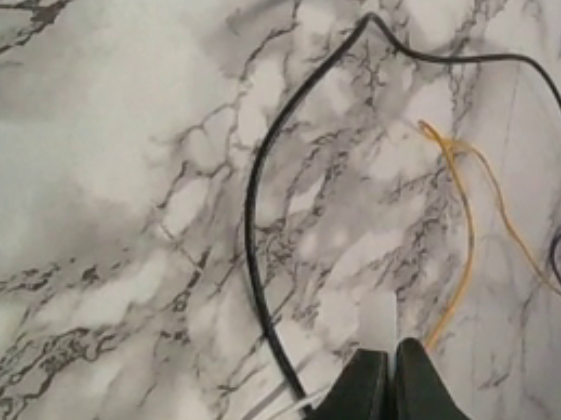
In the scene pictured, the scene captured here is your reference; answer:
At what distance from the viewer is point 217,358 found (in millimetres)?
223

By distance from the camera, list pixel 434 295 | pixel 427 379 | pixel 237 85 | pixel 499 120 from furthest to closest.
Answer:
pixel 499 120, pixel 434 295, pixel 237 85, pixel 427 379

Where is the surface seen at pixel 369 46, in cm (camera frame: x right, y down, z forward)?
(3.2, -5.8, 30.5)

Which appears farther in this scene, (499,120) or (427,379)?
(499,120)

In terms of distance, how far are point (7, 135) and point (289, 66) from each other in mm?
102

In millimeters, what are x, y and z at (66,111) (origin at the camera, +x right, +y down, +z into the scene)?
(-49, -22, 206)

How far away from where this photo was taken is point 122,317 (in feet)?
0.671

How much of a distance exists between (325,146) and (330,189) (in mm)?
14

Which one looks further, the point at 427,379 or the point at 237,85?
the point at 237,85

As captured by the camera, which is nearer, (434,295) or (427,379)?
(427,379)

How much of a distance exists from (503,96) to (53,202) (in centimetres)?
24.2

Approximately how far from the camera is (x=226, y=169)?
0.239 metres

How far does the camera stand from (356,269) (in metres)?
0.273

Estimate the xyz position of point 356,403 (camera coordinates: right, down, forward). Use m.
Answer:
(0.010, 0.025, 0.108)

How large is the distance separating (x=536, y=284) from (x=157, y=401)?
214 mm

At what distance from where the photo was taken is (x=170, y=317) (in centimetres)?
21.5

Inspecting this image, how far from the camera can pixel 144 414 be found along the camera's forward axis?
0.202 metres

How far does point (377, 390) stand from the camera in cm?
11.4

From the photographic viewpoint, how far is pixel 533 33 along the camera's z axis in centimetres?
42.0

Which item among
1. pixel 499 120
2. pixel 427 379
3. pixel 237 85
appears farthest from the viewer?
pixel 499 120

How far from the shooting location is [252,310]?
235mm

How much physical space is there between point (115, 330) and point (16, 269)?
0.089 ft

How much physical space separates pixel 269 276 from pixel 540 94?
22.7 cm
